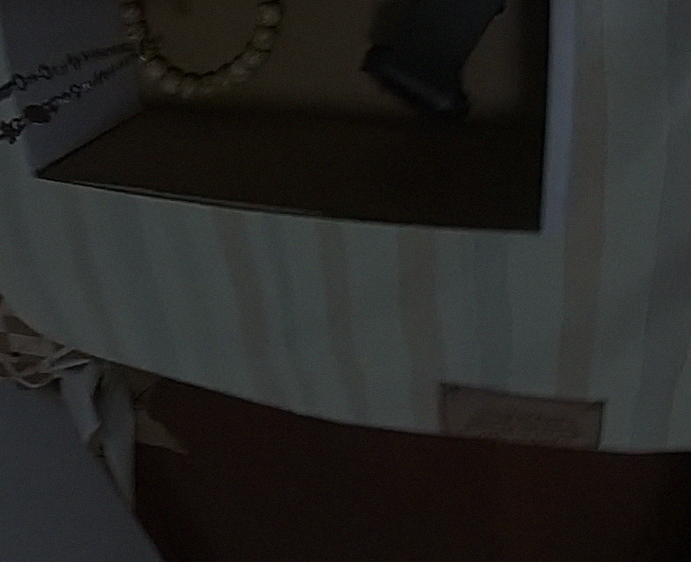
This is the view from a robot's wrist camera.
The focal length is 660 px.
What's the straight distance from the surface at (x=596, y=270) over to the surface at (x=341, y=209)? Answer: 11.3 centimeters
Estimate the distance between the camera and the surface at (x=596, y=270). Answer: 24.0 centimeters
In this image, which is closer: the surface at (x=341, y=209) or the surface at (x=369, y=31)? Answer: the surface at (x=341, y=209)
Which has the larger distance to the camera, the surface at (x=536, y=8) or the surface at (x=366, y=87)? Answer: the surface at (x=366, y=87)
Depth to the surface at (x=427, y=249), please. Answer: 26.1 centimeters
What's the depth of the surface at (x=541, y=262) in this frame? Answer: 24.7 centimeters
